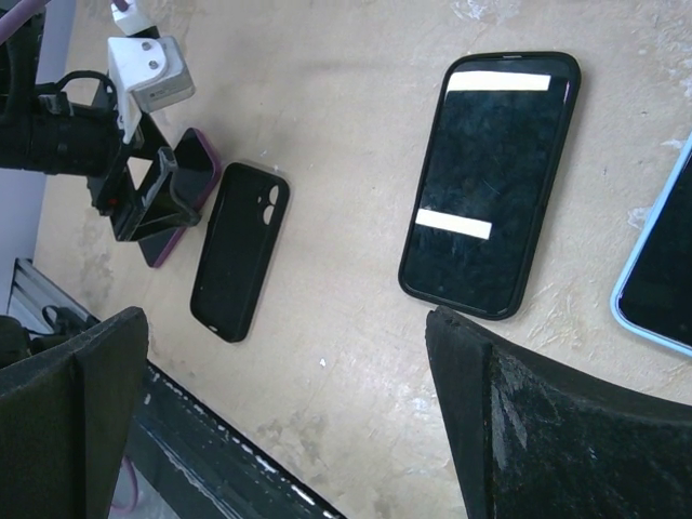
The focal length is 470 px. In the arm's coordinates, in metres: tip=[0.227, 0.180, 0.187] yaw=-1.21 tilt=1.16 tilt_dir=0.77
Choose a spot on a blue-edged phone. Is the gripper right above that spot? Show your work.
Blue-edged phone: at (676, 297)
Where the gripper would land: (489, 314)
Error right in the image ≈ 0.089 m
Error up in the image ≈ 0.007 m
Image right, in the arm's axes = (cos(yaw), sin(yaw)) = (cos(-1.21), sin(-1.21)) = (0.353, -0.936)
Image up, in the arm's axes = (-sin(yaw), cos(yaw)) = (0.936, 0.353)
Move = error right * image right + error up * image up = 0.089 * (0.353, -0.936) + 0.007 * (0.936, 0.353) = (0.038, -0.081) m
New position = tip + move = (0.227, 0.180) + (0.038, -0.081) = (0.265, 0.099) m
Length of the move = sqrt(0.038^2 + (-0.081)^2) = 0.089 m
Lined up (within 0.02 m)? 0.089 >= 0.02, so no
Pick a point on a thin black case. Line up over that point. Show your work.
Thin black case: at (253, 195)
Where the gripper would land: (489, 314)
Error right in the image ≈ -0.192 m
Error up in the image ≈ 0.103 m
Image right, in the arm's axes = (cos(yaw), sin(yaw)) = (cos(-1.21), sin(-1.21)) = (0.353, -0.936)
Image up, in the arm's axes = (-sin(yaw), cos(yaw)) = (0.936, 0.353)
Move = error right * image right + error up * image up = -0.192 * (0.353, -0.936) + 0.103 * (0.936, 0.353) = (0.029, 0.216) m
New position = tip + move = (0.227, 0.180) + (0.029, 0.216) = (0.256, 0.396) m
Length of the move = sqrt(0.029^2 + 0.216^2) = 0.218 m
Already lined up (within 0.02 m)? 0.218 >= 0.02, so no
